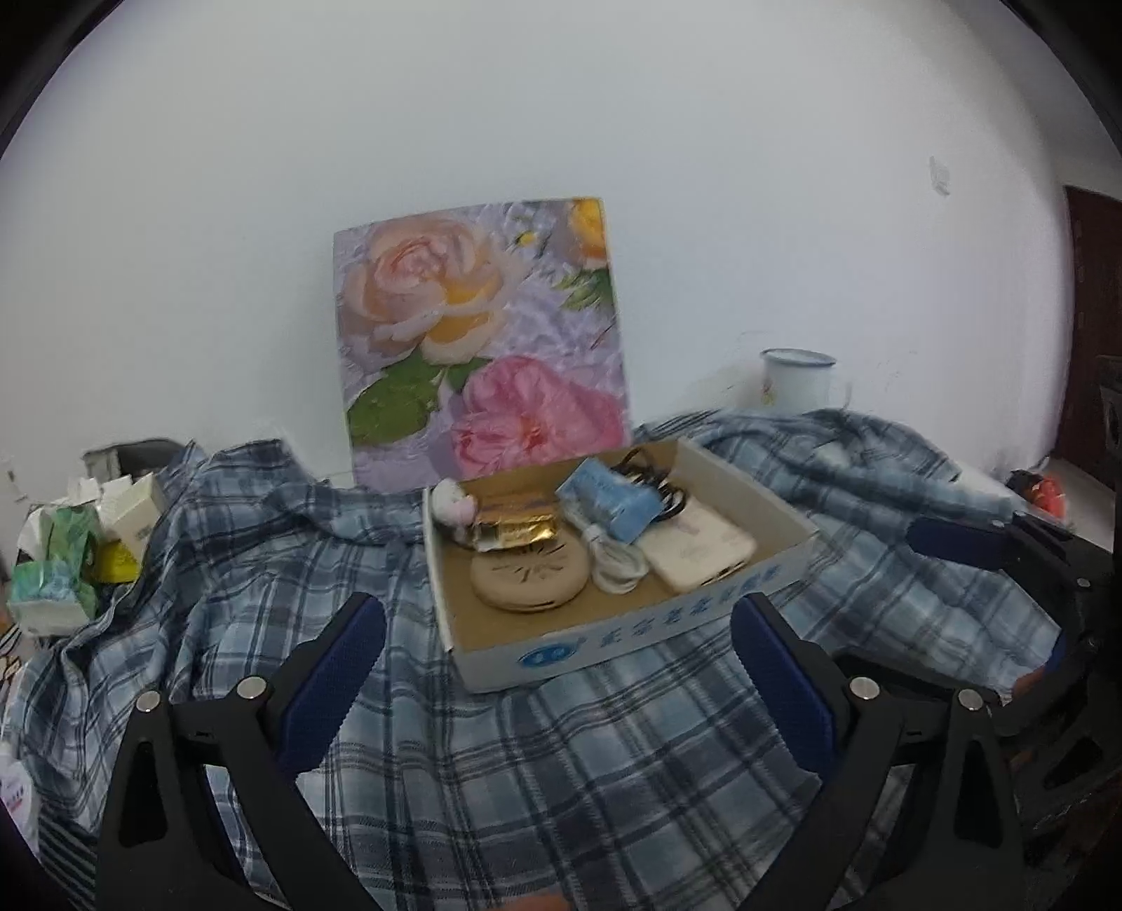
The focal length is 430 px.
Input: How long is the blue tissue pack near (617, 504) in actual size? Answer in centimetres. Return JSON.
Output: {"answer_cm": 7.0}
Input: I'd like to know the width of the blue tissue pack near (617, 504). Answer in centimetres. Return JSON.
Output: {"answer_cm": 3.8}
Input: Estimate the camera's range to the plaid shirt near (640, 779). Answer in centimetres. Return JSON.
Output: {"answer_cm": 15.7}
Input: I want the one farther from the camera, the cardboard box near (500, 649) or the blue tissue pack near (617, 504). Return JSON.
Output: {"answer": "blue tissue pack"}
